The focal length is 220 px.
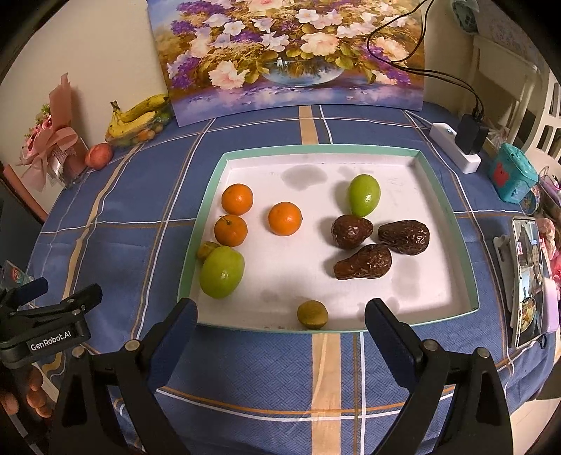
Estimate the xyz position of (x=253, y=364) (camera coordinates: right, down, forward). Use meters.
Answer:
(-0.023, 0.112, 0.169)

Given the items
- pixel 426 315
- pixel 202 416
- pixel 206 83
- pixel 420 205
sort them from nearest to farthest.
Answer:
pixel 202 416
pixel 426 315
pixel 420 205
pixel 206 83

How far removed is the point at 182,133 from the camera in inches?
15.91

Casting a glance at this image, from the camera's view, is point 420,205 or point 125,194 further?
point 125,194

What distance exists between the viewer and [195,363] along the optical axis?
0.564 feet

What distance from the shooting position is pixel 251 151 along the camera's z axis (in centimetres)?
28.0

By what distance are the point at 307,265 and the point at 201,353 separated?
0.138 meters

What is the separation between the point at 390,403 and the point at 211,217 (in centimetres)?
27.6

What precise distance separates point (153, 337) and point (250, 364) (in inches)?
5.02

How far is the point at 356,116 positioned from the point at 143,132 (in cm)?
50.0

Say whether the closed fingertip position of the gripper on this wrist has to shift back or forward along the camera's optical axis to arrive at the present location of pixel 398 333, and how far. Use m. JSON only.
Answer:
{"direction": "back", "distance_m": 0.059}

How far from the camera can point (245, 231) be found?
22.4 cm

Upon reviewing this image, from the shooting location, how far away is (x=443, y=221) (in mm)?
204

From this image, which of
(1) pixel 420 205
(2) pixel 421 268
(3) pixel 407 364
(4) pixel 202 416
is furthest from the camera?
(1) pixel 420 205

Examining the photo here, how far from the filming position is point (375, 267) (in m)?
0.172

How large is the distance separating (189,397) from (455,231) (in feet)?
1.075

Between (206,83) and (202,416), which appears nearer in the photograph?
(202,416)

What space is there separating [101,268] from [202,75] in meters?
0.425

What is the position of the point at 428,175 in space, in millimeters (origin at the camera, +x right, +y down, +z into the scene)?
(201, -88, 230)

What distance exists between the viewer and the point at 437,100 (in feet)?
1.248

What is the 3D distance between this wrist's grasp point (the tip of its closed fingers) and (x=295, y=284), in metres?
0.076

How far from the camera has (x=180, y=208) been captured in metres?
0.281

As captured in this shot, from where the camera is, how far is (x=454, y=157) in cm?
26.3

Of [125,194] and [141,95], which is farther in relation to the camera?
[141,95]

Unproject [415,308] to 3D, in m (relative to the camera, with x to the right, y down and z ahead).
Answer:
(0.132, 0.067, 0.171)

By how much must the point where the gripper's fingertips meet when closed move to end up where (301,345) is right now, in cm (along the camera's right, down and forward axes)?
(1.8, 5.7, 4.5)

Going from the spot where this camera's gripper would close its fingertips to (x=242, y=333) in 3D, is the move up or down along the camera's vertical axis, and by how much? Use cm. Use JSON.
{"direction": "down", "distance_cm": 5.0}
